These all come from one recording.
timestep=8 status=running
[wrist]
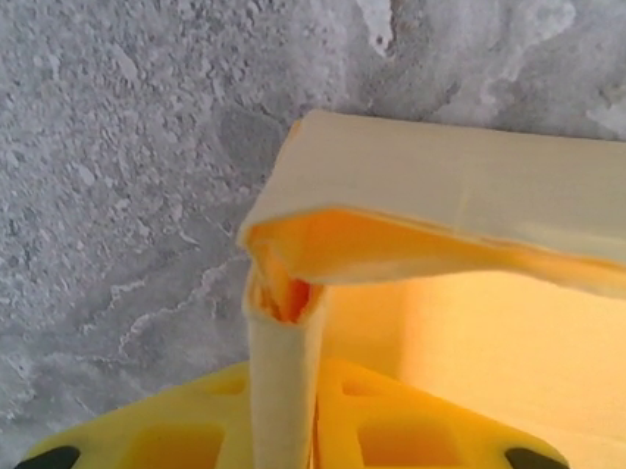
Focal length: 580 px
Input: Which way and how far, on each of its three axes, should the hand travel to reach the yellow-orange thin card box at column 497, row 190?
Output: 0.022 meters to the right, then 0.044 meters up, then 0.014 meters back
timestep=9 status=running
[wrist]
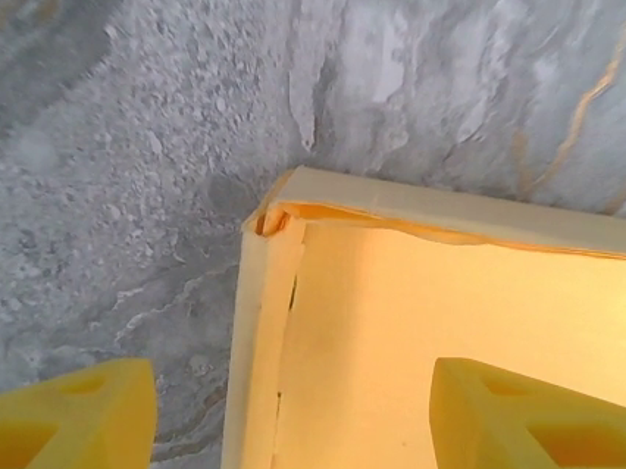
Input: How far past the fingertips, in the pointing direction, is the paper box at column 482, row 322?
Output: Approximately 0.043 meters
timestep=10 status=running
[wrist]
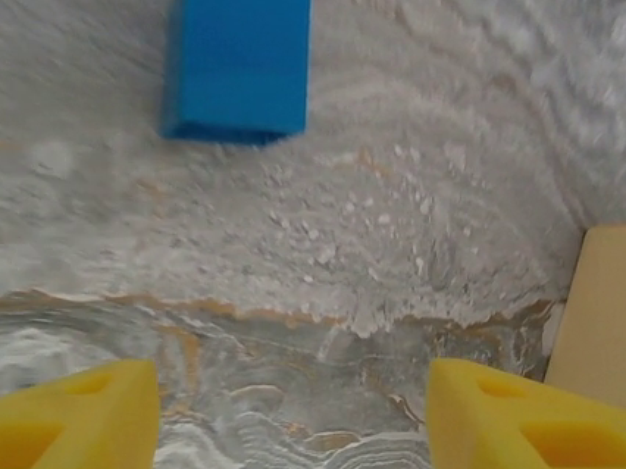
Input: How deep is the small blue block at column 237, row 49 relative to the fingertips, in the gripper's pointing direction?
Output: Approximately 0.069 meters
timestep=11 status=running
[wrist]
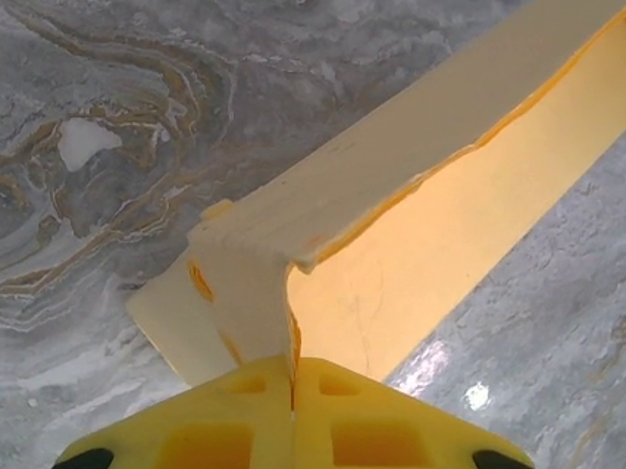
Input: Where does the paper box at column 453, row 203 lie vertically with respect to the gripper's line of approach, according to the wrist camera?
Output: 0.008 meters up
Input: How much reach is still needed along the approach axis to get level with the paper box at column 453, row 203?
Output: Approximately 0.049 meters
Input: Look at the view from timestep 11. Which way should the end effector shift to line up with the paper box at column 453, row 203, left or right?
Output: Right
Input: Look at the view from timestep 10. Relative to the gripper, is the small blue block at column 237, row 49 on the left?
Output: Yes
